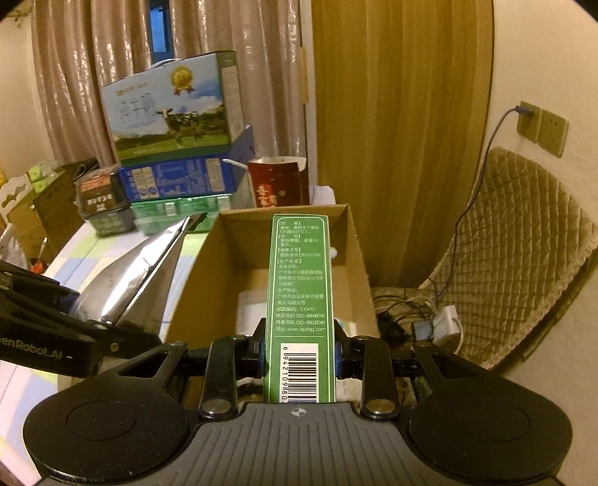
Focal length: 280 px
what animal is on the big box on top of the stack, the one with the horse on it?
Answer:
It's a cow, not a horse.
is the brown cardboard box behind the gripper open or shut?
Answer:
open
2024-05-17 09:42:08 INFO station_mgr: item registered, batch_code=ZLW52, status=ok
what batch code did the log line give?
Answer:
The log line gives the batch code as ZLW52.
In terms of distance to the camera, which is greater: the spot at (378, 216) or the quilted chair at (511, 239)?
Answer:
spot at (378, 216)
I'd like the distance from the camera to the spot at (446, 118). Give it in cm. Roughly is fine. Leave out the unit.
Answer:
62
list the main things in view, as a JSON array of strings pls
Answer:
["robot gripper", "green box with barcode", "open cardboard box", "stacked cartons", "silver pouch", "checked tablecloth", "curtains", "wooden door", "quilted cover", "wall sockets", "cables"]
What's the z-distance of the milk carton at (168, 108) from the camera, in cm? Roughly is fine. Leave out the unit.
Answer:
43
